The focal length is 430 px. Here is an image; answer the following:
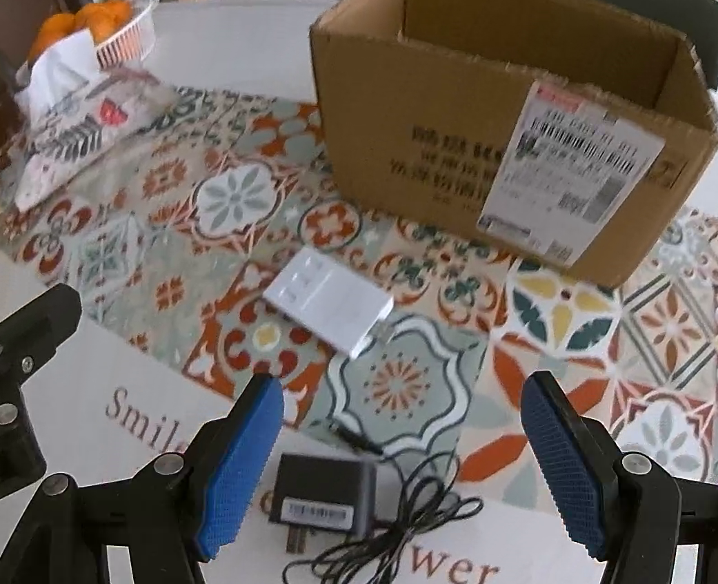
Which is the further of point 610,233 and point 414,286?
point 414,286

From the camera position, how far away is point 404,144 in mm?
254

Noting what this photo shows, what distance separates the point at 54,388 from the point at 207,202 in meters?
0.211

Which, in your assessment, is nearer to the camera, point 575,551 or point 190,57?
point 575,551

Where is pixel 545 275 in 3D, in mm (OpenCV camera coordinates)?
(135, -11, 290)

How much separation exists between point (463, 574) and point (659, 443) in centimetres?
15.2

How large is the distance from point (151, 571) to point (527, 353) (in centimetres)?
25.4

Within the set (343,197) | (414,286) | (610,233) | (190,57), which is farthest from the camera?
(190,57)

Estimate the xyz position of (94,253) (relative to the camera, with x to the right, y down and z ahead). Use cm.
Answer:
(-24.7, -3.2, 34.0)

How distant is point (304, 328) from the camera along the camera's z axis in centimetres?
28.5

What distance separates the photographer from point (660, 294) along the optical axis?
270 mm

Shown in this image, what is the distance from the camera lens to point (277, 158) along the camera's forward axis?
0.372m

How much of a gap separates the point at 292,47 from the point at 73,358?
0.452m

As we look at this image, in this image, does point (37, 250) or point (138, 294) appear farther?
point (37, 250)

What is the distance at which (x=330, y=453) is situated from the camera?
24.2cm

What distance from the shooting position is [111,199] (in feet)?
1.228

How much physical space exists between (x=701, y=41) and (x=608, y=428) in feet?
2.370

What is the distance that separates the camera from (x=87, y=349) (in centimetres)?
29.1

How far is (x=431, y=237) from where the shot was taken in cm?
31.4

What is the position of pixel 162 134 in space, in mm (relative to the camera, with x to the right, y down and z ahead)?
(-225, -171, 419)

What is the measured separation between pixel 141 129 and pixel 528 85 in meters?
0.435

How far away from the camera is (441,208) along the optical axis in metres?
0.290

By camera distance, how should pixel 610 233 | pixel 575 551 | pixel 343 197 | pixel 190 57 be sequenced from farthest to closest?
pixel 190 57 → pixel 343 197 → pixel 610 233 → pixel 575 551
